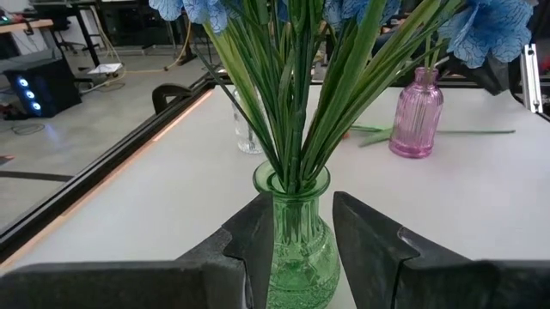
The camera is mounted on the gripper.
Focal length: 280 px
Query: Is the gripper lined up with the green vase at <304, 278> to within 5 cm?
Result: no
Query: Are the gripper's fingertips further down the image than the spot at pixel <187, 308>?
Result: no
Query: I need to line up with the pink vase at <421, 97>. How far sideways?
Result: right 19.2 cm
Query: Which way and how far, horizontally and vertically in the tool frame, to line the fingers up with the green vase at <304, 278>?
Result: right 0.9 cm; down 9.1 cm
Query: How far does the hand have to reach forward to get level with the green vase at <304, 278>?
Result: about 5.8 cm
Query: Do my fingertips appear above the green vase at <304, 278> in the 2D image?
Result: yes
